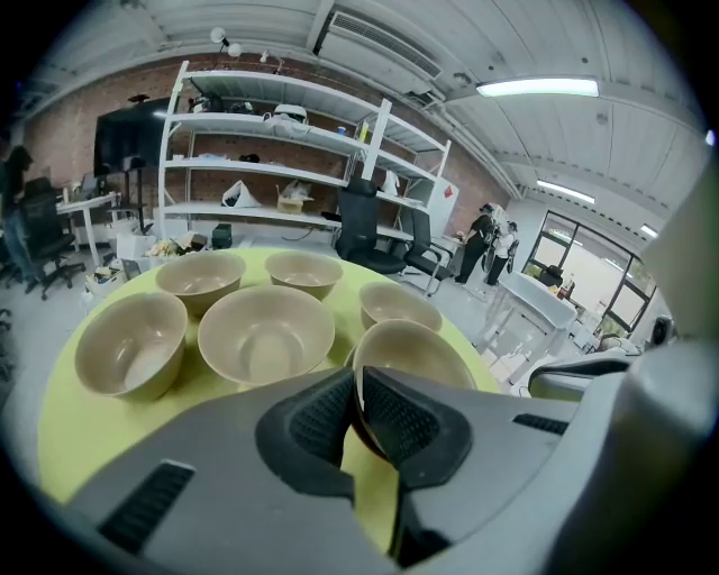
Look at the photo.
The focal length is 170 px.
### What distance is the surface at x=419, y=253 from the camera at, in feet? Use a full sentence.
The camera is separated from the surface at x=419, y=253 by 6.5 ft.

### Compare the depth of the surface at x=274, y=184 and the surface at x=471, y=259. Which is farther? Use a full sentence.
Comparing how far the surface at x=274, y=184 and the surface at x=471, y=259 are from the camera, the farther is the surface at x=471, y=259.

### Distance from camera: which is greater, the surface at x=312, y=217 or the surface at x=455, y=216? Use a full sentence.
Between the surface at x=455, y=216 and the surface at x=312, y=217, the one that lies farther from the camera is the surface at x=455, y=216.

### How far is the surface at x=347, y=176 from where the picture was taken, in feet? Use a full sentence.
The surface at x=347, y=176 appears at a camera distance of 7.1 ft.

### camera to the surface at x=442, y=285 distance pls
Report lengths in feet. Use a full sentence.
The surface at x=442, y=285 has a depth from the camera of 9.1 ft.

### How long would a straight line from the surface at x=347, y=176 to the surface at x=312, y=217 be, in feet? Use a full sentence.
Measured in 3D, the distance from the surface at x=347, y=176 to the surface at x=312, y=217 is 3.2 ft.

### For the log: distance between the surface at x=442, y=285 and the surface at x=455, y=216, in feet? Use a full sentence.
The surface at x=455, y=216 lies at a distance from the surface at x=442, y=285 of about 6.2 ft.

